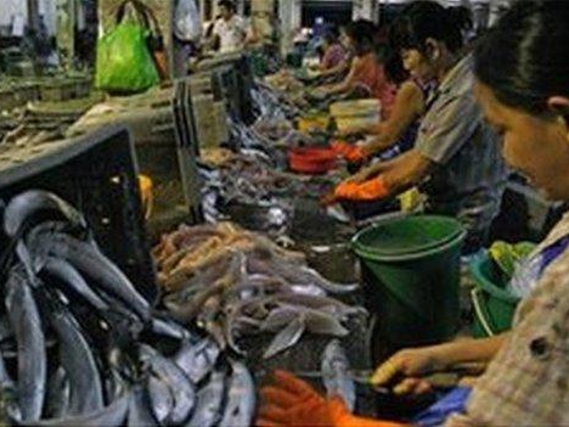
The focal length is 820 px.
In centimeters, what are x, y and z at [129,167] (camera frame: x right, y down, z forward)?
(-58, -17, 306)

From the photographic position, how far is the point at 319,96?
10941 millimetres

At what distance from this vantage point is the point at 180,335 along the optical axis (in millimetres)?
2842

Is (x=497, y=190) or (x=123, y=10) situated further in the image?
(x=123, y=10)

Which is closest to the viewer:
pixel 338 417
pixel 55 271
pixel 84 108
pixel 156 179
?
pixel 338 417

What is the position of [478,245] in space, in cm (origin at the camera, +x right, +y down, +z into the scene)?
(107, 18, 453)

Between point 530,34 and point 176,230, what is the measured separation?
2.64 meters

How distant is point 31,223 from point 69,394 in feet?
2.16

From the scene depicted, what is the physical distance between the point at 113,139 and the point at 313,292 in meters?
0.97

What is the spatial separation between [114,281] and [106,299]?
8 cm

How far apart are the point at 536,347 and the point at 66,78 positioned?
14.0m

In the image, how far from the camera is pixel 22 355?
2.17 meters

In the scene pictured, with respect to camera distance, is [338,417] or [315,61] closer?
[338,417]

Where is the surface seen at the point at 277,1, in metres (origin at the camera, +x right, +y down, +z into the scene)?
(-0.20, -6.45, 25.02)

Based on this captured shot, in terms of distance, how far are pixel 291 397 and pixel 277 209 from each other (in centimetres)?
279

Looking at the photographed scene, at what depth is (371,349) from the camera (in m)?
3.27

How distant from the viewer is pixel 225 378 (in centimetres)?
249

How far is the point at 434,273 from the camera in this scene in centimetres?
339

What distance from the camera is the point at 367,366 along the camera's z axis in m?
2.74

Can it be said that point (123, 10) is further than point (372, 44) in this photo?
No

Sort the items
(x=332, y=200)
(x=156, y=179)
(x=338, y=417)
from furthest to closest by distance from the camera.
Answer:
1. (x=332, y=200)
2. (x=156, y=179)
3. (x=338, y=417)

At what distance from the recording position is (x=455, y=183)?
439 centimetres

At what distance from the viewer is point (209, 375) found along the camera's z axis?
8.37ft
